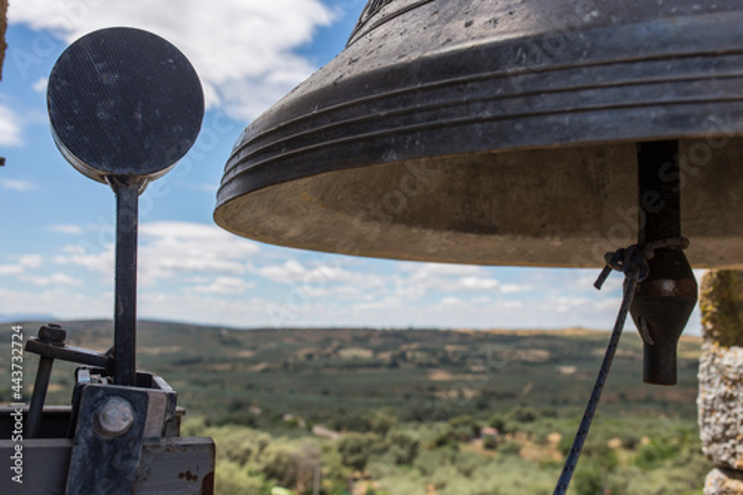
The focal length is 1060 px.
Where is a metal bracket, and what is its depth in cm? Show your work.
Location: (115, 434)
Edges: (78, 494), (143, 388)
Size in pixels = sqrt((143 - 78)^2 + (494 - 388)^2) = 124 px
Actual size: about 11.8 cm
Distance from the camera = focal length * actual size / size in pixels = 1060 * 11.8 / 124 = 100.9 cm
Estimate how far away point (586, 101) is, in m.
0.86
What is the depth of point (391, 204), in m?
1.45
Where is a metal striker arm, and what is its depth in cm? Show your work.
Location: (125, 280)
Edges: (125, 384), (127, 180)
Size in pixels = sqrt((127 - 125)^2 + (384 - 180)^2) = 204 px
Actual size: about 21.3 cm
Distance from the camera = focal length * actual size / size in pixels = 1060 * 21.3 / 204 = 110.7 cm
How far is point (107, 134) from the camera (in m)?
1.10
